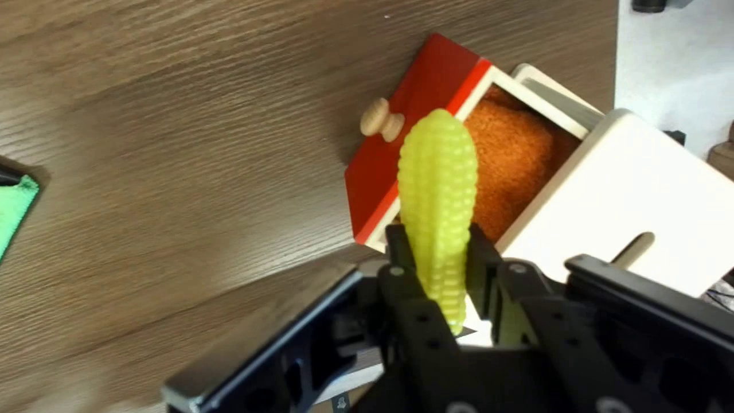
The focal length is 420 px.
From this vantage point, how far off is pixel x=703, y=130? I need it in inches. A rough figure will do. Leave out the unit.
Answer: 47
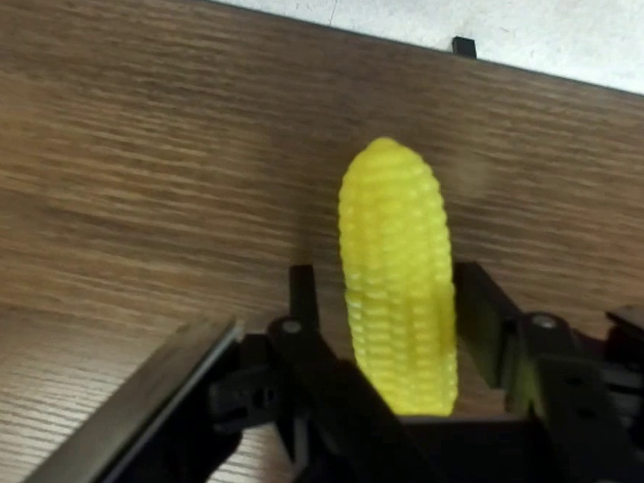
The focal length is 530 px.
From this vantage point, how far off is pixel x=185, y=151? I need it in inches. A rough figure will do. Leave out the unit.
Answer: 7
